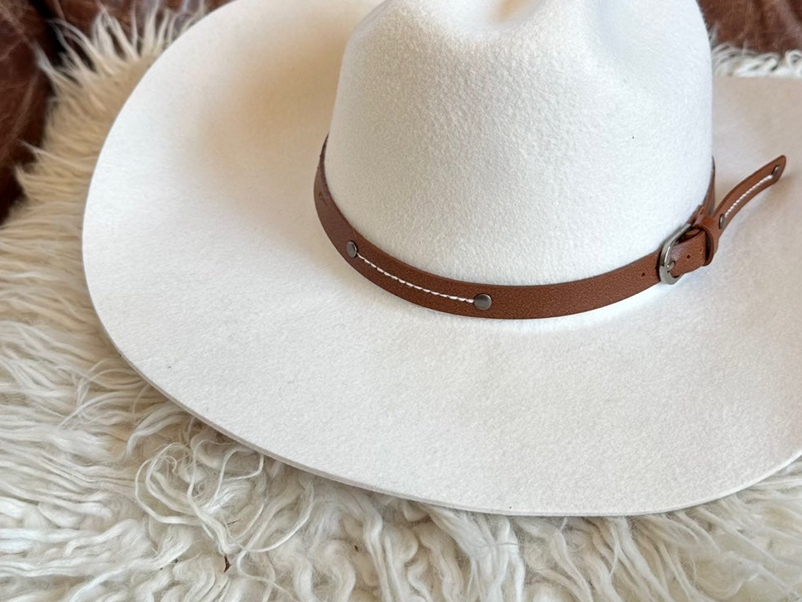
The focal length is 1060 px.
| distance the leather strap end at pixel (x=714, y=224) to the cream wool cowboy hat at pixel (x=506, y=227) (centimetres) | 9 |
